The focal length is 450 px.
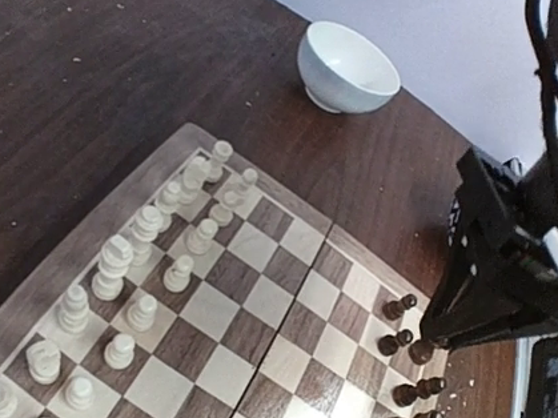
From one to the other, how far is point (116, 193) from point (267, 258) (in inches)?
4.45

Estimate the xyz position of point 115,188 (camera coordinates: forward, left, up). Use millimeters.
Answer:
(317, 121, 16)

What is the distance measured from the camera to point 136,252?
255mm

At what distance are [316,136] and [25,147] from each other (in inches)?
11.03

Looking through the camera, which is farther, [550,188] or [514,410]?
[514,410]

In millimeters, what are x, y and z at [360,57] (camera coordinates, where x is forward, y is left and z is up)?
(506, -97, 178)

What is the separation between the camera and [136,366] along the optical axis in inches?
9.07

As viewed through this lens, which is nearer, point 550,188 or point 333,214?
point 550,188

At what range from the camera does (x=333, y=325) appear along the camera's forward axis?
0.307 meters

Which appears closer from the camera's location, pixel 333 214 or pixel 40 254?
pixel 40 254

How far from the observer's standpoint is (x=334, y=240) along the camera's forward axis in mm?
352

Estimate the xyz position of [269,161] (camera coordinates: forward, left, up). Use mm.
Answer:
(407, 8, 43)

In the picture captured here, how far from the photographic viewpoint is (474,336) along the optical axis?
0.214 m

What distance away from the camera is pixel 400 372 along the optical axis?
312mm

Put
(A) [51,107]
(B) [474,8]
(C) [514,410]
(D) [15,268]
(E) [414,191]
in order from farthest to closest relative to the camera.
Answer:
1. (B) [474,8]
2. (E) [414,191]
3. (C) [514,410]
4. (A) [51,107]
5. (D) [15,268]

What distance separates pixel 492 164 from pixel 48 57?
1.205 feet

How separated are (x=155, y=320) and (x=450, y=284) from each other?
16.8 centimetres

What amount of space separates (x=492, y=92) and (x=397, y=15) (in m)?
0.187

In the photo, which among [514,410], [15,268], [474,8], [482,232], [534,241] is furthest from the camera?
[474,8]

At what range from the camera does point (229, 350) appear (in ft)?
0.857

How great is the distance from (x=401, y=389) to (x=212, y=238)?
171 millimetres

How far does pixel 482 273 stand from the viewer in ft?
0.575

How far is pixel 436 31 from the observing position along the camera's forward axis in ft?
1.985
